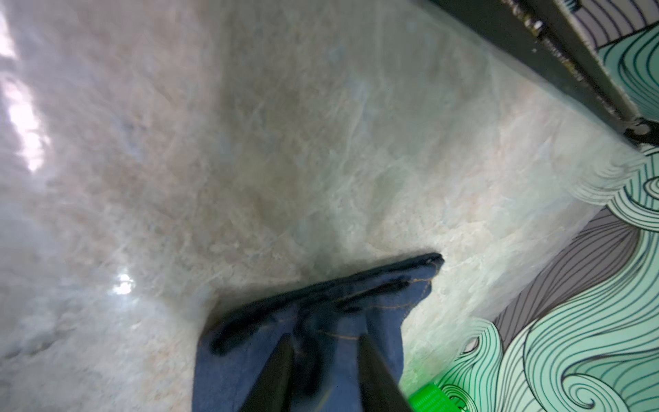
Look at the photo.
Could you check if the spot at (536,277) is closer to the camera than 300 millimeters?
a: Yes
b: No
b: No
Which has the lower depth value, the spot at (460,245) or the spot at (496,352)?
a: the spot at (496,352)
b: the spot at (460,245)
b: the spot at (460,245)
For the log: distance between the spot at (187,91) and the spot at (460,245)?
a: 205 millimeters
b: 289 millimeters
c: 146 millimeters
a: 205 millimeters
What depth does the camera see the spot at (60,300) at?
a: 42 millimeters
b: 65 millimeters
b: 65 millimeters
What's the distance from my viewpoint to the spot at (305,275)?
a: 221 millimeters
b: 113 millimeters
b: 113 millimeters
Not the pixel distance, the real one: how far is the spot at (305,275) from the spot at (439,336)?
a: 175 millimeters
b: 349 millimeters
b: 349 millimeters
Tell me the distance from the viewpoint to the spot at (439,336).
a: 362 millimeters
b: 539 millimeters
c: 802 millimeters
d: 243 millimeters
a: 362 millimeters
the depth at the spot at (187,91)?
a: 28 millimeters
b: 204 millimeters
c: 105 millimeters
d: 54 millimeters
d: 54 millimeters
